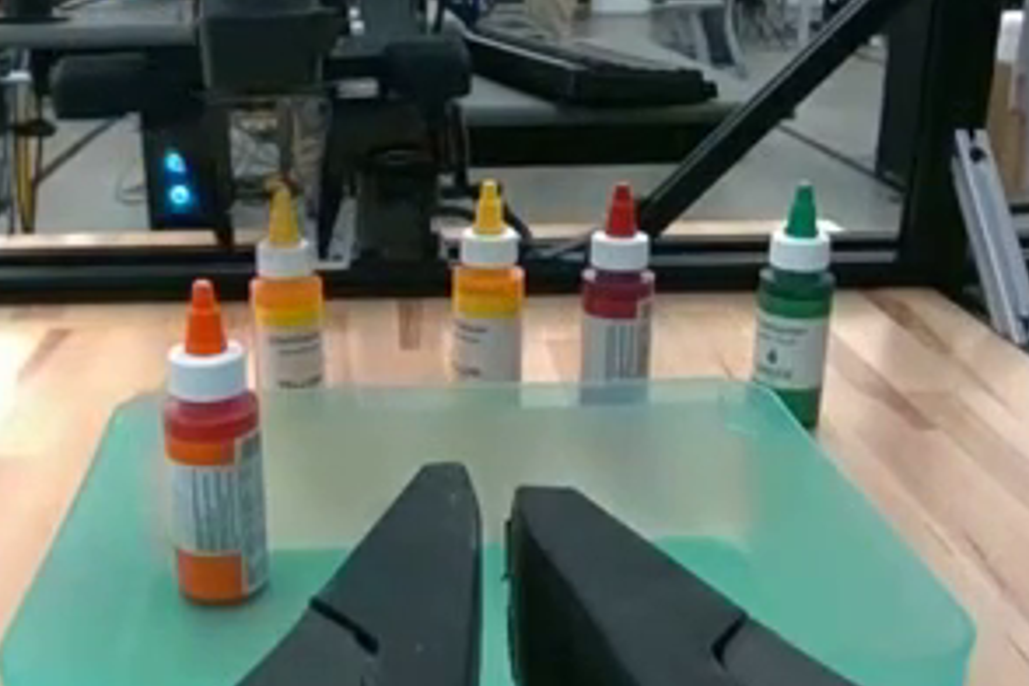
In a left-right mirrored copy of this photo, which side shows the teal tray at <687, 453>, left or right?
Left
If something struck the teal tray at <687, 453> on its right as seen in the photo, would the teal tray at <687, 453> move toward the middle or the edge of the frame?
The middle
